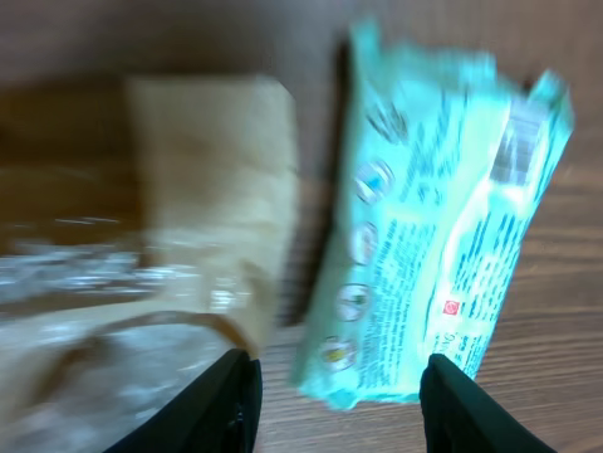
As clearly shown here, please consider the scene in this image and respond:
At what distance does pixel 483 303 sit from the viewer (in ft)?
0.451

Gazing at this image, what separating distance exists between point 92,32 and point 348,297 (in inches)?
4.11

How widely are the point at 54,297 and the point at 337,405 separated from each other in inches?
3.71

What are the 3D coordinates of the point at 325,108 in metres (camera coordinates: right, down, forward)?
(0.008, -0.038, 0.131)

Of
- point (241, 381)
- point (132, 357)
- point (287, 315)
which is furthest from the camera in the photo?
point (287, 315)

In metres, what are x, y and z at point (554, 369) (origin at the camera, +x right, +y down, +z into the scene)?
(0.127, 0.072, 0.192)

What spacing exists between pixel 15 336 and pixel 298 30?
0.116 m

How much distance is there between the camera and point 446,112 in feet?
0.367

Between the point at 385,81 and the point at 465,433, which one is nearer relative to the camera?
the point at 465,433

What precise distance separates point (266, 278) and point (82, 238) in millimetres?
59

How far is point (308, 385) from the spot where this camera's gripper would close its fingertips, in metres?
0.049

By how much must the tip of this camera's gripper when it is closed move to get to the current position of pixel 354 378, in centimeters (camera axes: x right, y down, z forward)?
(1.1, 1.8, 4.4)

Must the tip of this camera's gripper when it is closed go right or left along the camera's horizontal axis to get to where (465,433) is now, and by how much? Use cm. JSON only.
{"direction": "right", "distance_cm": 1.8}

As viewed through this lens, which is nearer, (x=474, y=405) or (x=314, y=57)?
(x=474, y=405)

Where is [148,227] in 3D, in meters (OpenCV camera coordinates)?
(-0.042, 0.000, 0.118)

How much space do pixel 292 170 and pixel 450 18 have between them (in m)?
0.070

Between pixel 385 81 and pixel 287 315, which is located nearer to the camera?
pixel 385 81

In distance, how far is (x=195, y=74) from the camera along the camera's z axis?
0.123 metres

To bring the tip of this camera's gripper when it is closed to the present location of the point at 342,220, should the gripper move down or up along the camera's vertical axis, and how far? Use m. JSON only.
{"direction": "up", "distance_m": 0.036}

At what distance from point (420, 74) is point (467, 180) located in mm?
35

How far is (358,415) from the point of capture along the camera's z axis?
0.607 ft

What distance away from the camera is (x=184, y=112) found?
0.395 feet

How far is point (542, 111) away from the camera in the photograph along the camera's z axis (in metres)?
0.118

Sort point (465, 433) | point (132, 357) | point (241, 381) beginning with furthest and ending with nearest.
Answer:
point (132, 357) > point (241, 381) > point (465, 433)

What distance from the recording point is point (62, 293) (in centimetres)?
11.7

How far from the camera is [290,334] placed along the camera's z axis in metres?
0.162

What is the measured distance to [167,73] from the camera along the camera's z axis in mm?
122
